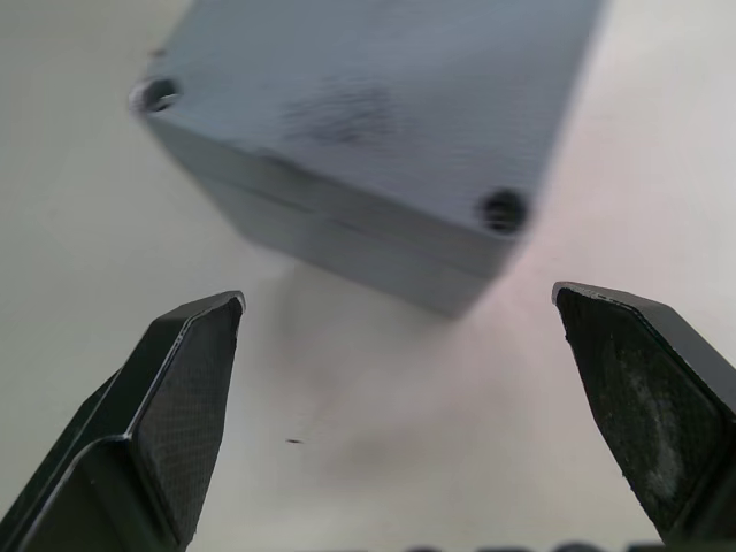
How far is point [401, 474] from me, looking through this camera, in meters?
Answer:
0.109 meters
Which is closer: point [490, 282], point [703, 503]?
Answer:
Point [703, 503]
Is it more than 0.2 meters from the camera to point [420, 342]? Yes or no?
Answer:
No
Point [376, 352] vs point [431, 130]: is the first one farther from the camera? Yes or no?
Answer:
Yes
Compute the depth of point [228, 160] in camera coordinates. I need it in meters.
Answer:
0.084 meters
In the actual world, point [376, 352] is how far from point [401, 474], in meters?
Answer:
0.031 meters
